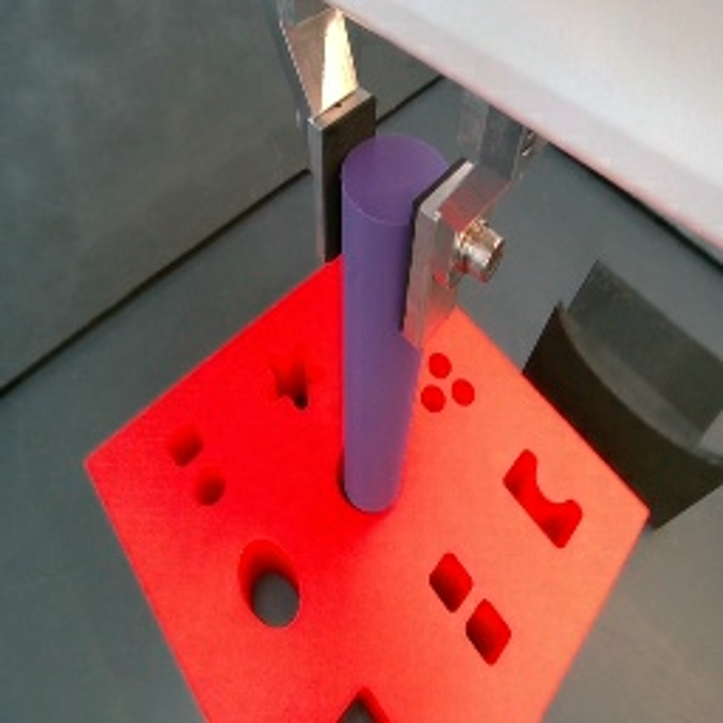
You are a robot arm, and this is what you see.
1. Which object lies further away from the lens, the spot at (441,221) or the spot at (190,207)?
spot at (190,207)
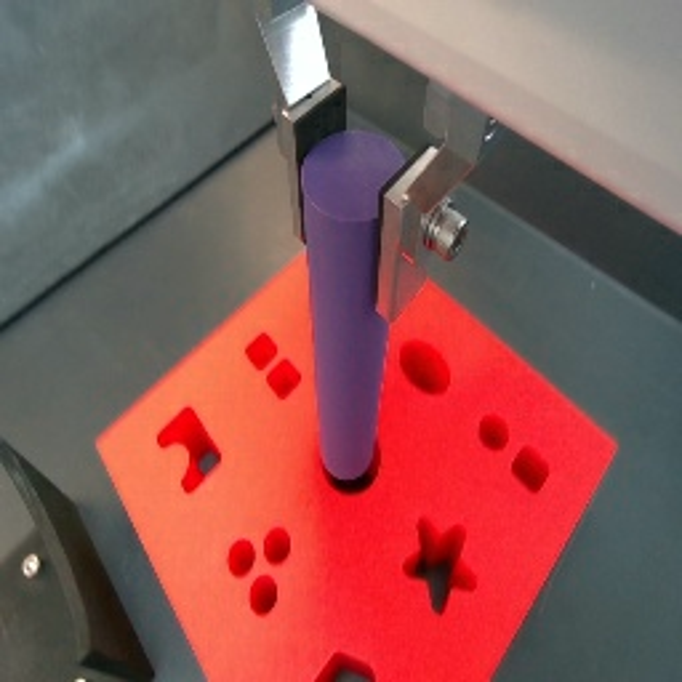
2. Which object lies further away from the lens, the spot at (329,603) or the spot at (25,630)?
spot at (25,630)
